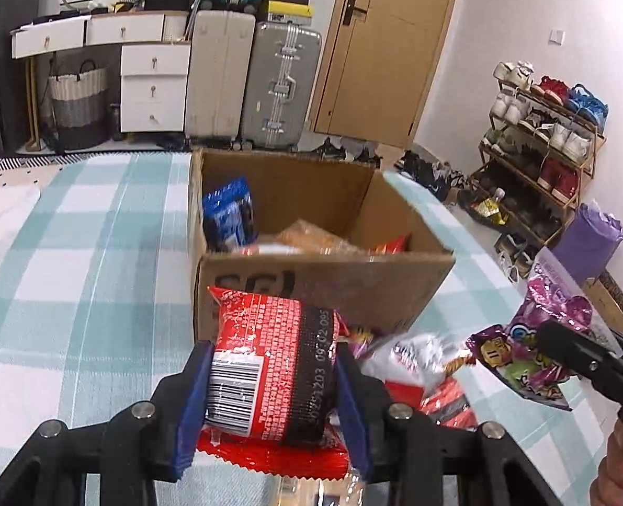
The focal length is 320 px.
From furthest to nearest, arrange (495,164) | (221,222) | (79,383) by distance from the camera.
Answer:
(495,164)
(221,222)
(79,383)

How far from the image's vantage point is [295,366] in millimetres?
103

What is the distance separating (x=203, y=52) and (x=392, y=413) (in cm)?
168.5

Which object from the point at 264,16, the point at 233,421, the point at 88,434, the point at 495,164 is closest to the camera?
the point at 88,434

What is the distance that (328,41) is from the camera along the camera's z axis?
1.847 m

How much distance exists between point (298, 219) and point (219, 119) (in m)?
1.452

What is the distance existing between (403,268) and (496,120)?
6.551 feet

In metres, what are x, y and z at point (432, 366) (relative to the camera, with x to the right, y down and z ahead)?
(0.093, 0.083, 0.220)

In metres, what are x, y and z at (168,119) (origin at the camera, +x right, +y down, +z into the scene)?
(-0.732, -0.715, 1.472)

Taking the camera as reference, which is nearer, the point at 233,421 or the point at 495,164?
the point at 233,421

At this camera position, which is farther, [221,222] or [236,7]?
[236,7]

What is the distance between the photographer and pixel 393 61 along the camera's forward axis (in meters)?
2.050

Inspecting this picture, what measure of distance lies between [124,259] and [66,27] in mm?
1552

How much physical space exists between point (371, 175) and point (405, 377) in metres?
0.232

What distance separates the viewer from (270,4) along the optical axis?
4.283 feet

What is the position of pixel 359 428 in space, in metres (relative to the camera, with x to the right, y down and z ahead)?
(0.013, 0.043, 0.071)

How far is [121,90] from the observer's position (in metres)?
1.274

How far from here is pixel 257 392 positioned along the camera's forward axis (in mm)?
97

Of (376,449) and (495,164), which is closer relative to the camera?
(376,449)

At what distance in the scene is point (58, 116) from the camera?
119.9cm

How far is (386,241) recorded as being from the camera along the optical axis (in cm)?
33.9

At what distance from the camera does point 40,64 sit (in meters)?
1.134

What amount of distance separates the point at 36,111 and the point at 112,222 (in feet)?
5.666
